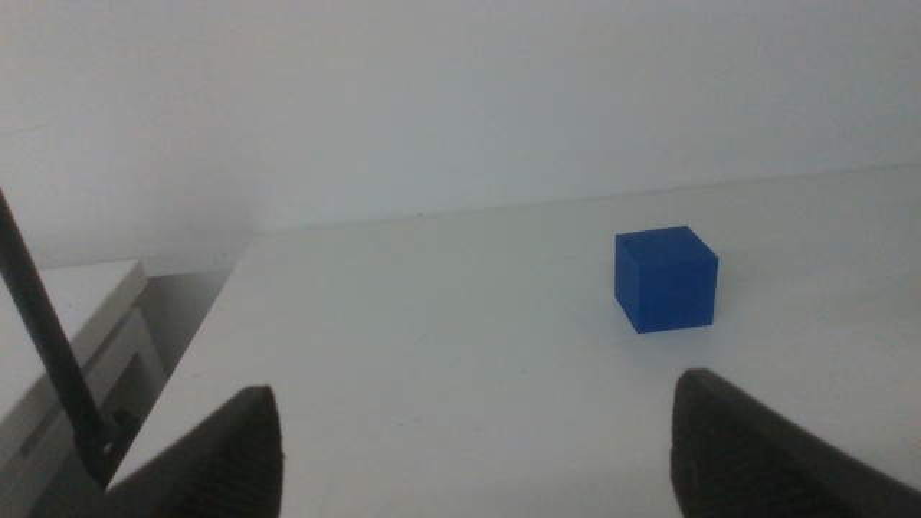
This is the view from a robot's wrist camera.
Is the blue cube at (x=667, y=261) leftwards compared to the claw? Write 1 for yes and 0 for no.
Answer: 0
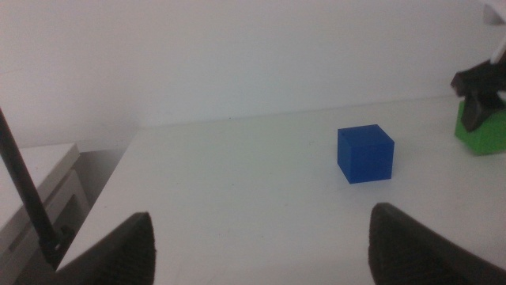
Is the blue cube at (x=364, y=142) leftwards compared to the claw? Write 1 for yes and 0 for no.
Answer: 0
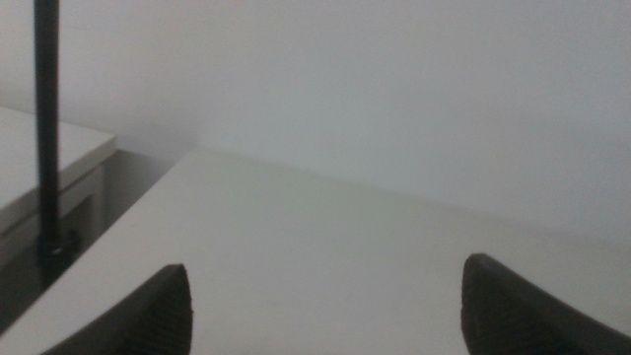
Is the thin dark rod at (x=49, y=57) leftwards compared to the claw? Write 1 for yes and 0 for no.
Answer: 1
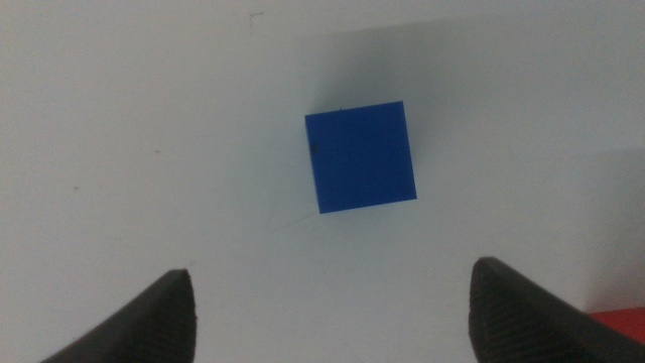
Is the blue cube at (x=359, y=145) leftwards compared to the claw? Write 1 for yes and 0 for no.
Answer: 0
